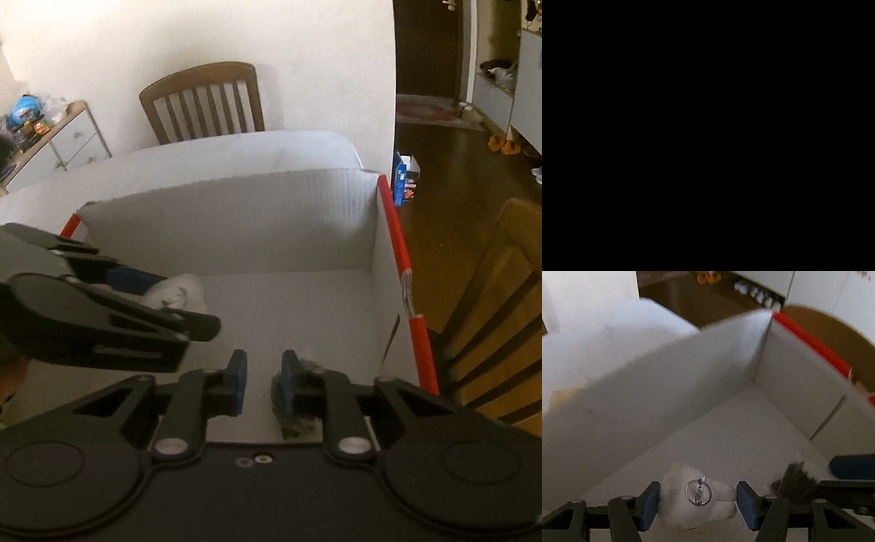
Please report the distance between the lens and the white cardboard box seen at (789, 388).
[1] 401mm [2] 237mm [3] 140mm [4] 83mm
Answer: 2
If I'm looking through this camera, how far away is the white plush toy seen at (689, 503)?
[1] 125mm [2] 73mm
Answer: 1
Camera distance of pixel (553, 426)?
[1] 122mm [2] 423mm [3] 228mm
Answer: 1
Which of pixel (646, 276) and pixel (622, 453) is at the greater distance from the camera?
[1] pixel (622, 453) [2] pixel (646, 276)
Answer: 2
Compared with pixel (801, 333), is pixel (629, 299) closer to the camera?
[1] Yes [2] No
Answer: 2
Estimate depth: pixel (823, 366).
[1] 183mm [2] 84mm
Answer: 1
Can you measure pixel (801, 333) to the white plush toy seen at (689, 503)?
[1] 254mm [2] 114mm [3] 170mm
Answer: 3
